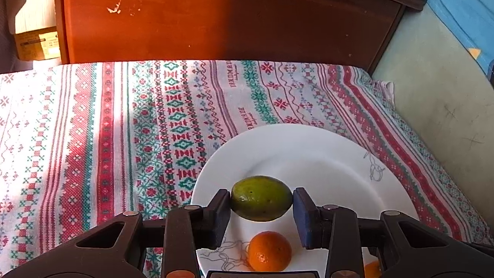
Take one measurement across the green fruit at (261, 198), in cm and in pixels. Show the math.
Real size ≈ 2.5 cm
Edges: (261, 175), (261, 221)
Size in the image = 221 − 175 = 46 px
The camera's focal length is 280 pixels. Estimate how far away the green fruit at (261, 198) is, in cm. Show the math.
Depth = focal length × real size ÷ size in the image = 280 × 2.5 ÷ 46 = 15.2 cm
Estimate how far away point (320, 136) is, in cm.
27.8
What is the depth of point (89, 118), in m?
0.23
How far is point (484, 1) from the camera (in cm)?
24.1
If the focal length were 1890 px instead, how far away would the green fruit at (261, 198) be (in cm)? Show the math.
Depth = focal length × real size ÷ size in the image = 1890 × 2.5 ÷ 46 = 102.7 cm
